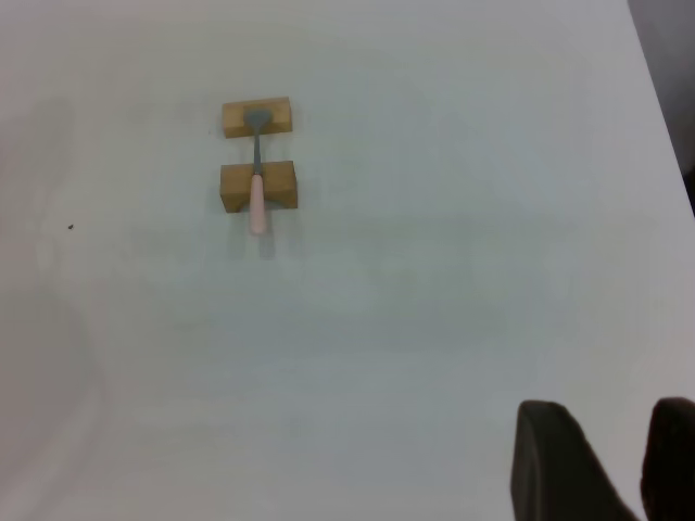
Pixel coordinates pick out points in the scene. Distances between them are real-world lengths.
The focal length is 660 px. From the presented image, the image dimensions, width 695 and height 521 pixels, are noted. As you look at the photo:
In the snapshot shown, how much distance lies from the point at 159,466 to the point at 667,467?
0.411m

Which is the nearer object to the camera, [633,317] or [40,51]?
[633,317]

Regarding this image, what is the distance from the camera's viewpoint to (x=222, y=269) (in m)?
0.548

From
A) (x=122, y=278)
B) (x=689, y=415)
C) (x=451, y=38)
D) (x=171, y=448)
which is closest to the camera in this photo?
(x=689, y=415)

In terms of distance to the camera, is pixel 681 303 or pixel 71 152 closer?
pixel 681 303

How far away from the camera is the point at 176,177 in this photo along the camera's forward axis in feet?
1.955

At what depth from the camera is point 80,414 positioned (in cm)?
48.9

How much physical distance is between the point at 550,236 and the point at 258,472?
0.303m

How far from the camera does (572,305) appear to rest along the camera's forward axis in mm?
525

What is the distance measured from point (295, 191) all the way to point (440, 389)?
20.3cm

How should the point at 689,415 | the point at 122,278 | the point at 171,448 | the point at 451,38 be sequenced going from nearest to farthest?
the point at 689,415
the point at 171,448
the point at 122,278
the point at 451,38

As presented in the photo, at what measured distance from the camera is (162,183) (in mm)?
592

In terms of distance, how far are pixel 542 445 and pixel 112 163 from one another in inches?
22.41

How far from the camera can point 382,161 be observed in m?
0.600

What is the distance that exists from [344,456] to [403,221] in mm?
205

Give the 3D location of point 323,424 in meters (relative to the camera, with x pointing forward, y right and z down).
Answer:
(0.481, -0.013, 0.116)

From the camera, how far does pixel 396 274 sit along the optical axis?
0.542m

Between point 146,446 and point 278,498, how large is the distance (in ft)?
0.339

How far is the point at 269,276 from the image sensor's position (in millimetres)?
543

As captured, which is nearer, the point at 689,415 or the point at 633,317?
the point at 689,415

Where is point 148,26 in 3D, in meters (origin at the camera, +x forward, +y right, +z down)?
(0.691, -0.200, -0.249)

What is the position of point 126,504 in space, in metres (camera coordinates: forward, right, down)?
(0.457, -0.147, 0.164)

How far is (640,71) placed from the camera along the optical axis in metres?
0.649
